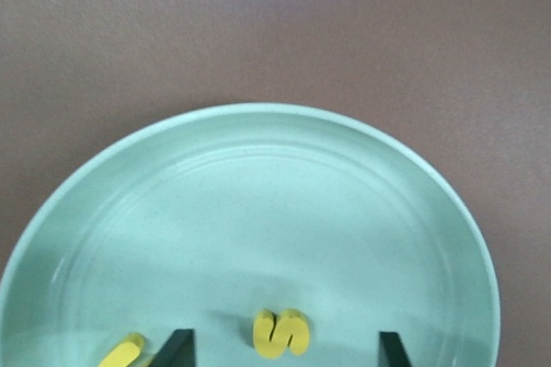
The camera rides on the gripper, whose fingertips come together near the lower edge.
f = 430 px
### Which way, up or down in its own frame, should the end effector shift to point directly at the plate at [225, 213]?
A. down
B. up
B. up

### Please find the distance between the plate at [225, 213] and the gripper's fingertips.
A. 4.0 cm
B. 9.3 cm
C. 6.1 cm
C. 6.1 cm

